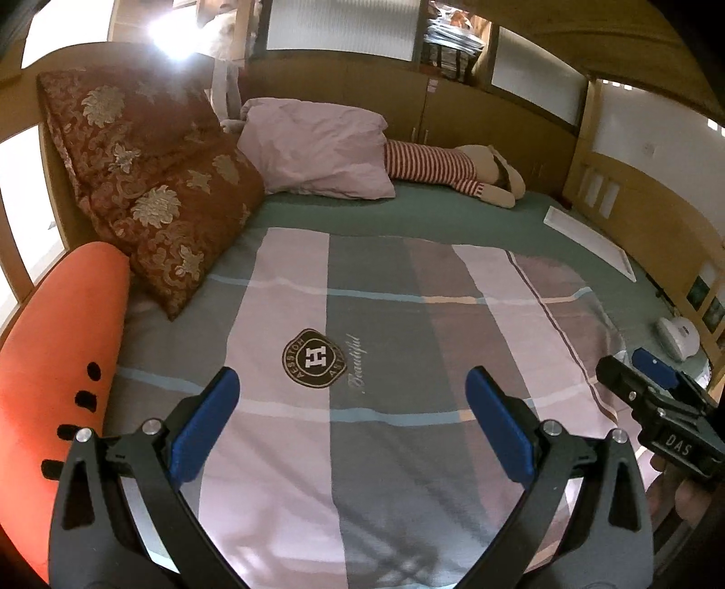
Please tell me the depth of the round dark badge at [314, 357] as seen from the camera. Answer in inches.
13.0 in.
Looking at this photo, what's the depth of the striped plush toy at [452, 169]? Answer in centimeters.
93.4 cm.
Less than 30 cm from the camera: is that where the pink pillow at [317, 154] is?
No.
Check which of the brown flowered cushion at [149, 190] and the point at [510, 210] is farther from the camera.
The point at [510, 210].
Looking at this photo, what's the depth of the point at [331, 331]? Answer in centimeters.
36.6 cm.
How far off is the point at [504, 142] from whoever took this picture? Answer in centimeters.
116.5 cm.
